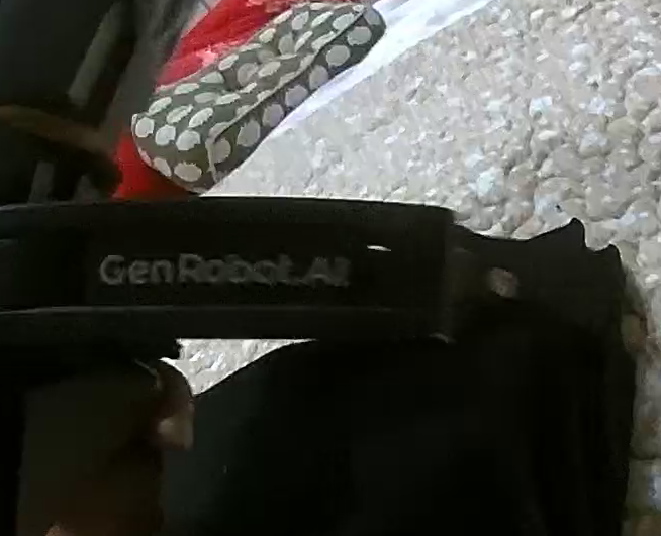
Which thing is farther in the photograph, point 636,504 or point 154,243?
point 636,504

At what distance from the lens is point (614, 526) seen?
0.106 m

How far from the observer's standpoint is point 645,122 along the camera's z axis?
0.726ft

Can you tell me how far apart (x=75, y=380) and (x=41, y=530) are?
34 millimetres

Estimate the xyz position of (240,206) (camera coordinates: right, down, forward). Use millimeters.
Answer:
(-13, -9, 89)

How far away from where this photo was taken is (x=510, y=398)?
12.9cm

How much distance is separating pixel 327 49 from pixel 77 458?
904mm

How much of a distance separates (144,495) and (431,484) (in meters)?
0.070

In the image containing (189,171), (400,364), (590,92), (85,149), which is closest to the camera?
(85,149)

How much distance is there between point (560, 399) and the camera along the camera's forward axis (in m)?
0.126

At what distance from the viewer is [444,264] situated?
3.59 inches

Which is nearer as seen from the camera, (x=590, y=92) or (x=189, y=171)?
(x=590, y=92)

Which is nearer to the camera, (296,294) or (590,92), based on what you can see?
(296,294)

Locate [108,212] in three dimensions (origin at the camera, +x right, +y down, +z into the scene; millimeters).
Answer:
(-32, -9, 86)

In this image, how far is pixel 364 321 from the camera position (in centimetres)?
8.9

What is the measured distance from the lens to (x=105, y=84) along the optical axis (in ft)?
0.353

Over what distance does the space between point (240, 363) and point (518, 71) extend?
244mm

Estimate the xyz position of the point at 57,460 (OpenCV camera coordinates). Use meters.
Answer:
(-0.061, 0.037, 0.123)

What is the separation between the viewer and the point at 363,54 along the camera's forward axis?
96.0cm

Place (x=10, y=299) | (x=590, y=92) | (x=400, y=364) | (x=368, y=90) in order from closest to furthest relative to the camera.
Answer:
(x=10, y=299) < (x=400, y=364) < (x=590, y=92) < (x=368, y=90)

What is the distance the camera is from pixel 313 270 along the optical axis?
0.089 metres

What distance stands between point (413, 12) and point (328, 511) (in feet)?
3.218

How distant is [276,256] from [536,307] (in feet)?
0.247
